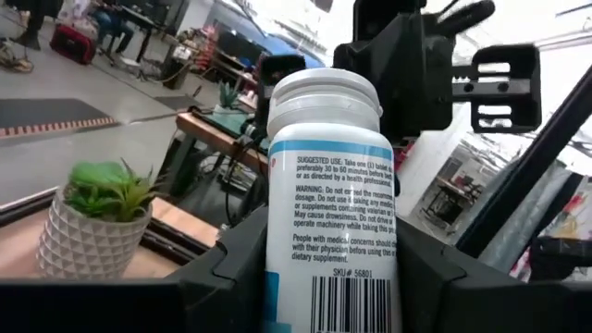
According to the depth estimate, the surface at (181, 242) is 62.7 centimetres from the camera.
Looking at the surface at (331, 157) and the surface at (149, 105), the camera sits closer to the surface at (331, 157).
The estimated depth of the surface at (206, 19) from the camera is 502.5 centimetres.
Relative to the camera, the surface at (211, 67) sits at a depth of 522.3 centimetres.
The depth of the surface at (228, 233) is 8.1 centimetres.
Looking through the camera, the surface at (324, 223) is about 7.5 centimetres away.
